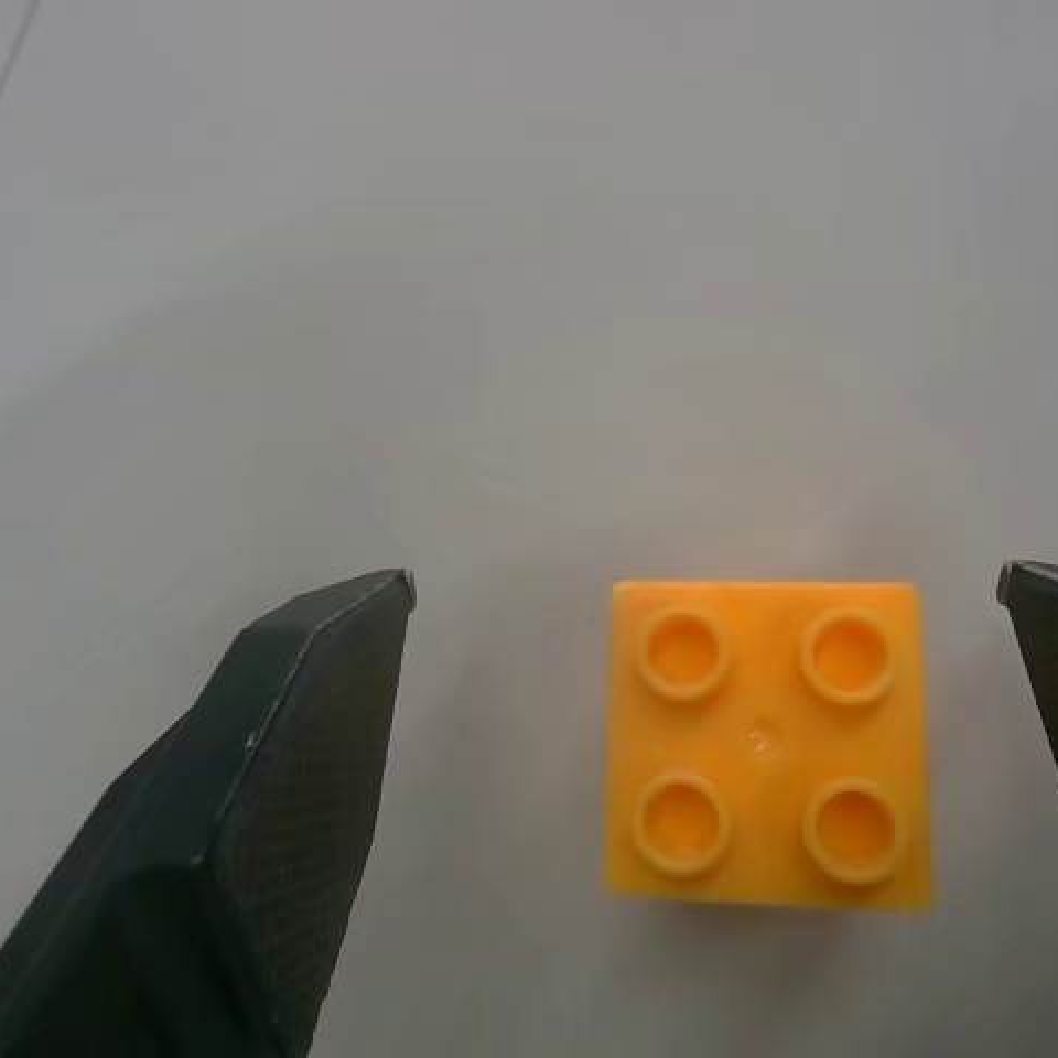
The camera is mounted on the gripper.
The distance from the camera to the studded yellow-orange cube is 8.7 cm.
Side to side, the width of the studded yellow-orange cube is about 3.1 cm.
